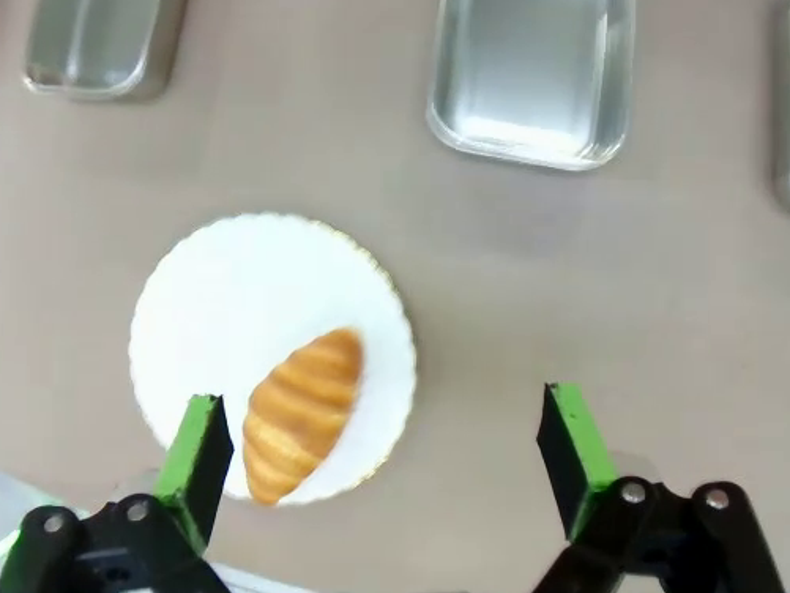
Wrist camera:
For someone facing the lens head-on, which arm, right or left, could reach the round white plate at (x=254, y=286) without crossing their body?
right

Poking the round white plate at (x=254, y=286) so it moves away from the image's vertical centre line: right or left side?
right

